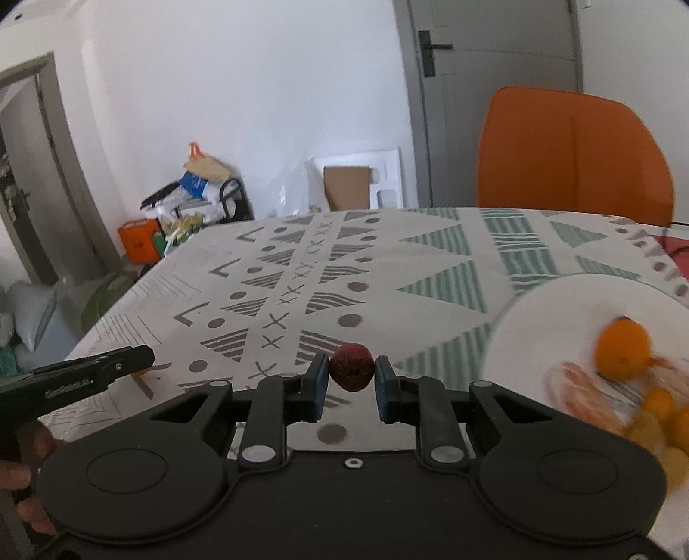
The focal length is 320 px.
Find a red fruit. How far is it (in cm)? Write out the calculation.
Location: (352, 366)
Endpoints: (335, 352), (370, 381)
Span in pixels = sqrt((370 - 335)^2 + (381 - 352)^2) = 45 px
Real span ≈ 1.8 cm
Distance = focal length * real span / span in pixels = 320 * 1.8 / 45 = 12.8 cm
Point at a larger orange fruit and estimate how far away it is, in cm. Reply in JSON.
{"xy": [623, 346], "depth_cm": 14.5}
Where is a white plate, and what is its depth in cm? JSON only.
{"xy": [553, 325], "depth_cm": 18.9}
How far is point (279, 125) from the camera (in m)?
1.521
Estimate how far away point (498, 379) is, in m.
0.156
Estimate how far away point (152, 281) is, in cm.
38.4
